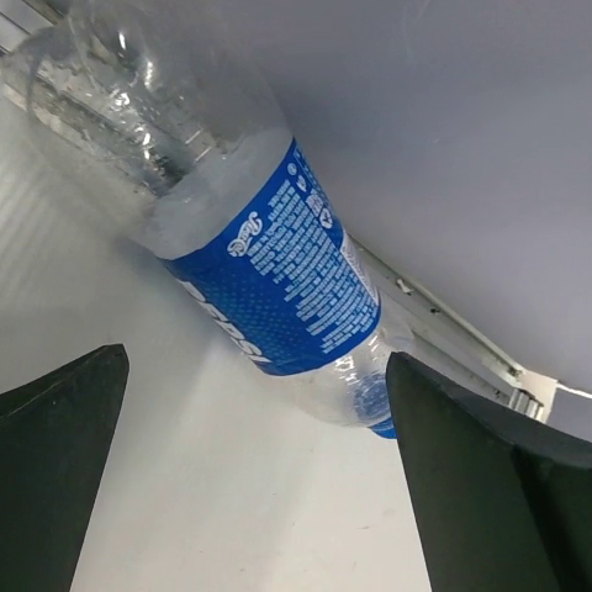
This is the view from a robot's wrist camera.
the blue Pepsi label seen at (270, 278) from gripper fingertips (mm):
26
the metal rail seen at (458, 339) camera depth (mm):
391
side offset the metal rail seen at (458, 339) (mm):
right: 155
